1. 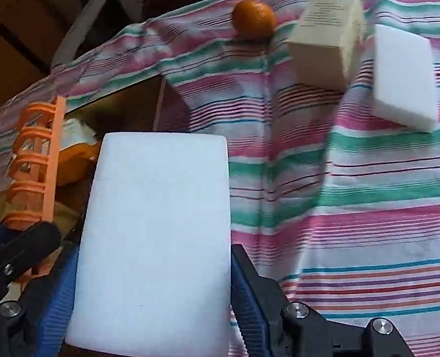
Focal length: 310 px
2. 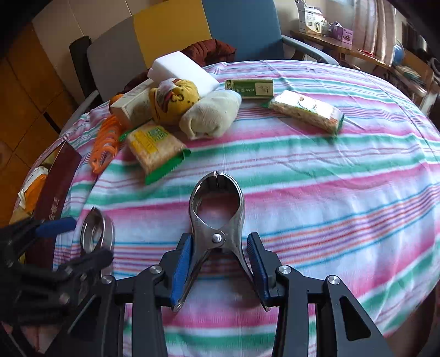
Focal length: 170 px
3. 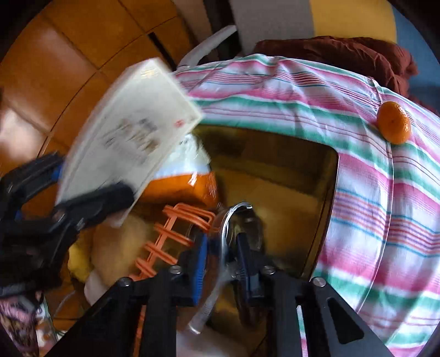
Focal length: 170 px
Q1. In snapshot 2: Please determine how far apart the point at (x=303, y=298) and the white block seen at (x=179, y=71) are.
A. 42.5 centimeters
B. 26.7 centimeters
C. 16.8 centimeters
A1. B

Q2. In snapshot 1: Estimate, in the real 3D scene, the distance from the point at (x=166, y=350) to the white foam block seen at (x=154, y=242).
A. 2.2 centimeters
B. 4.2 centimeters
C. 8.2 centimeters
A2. B

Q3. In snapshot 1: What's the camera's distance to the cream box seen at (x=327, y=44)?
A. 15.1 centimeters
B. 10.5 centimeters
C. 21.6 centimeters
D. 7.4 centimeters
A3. C

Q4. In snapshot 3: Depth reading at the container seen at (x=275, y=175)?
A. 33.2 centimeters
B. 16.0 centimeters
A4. B

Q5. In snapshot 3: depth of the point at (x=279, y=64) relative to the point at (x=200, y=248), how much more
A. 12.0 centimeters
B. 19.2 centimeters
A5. A

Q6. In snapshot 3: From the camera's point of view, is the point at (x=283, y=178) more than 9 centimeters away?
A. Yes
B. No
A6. A

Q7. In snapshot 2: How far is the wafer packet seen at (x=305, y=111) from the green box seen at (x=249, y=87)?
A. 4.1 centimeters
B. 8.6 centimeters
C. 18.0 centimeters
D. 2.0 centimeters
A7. B

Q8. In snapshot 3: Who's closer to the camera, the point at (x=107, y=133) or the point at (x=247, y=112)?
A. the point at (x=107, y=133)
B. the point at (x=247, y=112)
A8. A

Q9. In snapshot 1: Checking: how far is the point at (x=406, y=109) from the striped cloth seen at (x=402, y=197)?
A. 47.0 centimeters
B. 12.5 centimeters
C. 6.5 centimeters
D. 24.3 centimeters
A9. C

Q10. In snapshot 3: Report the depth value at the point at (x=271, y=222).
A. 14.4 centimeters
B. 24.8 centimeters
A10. A

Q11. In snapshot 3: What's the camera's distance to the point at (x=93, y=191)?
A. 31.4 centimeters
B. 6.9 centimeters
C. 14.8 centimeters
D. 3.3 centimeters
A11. B

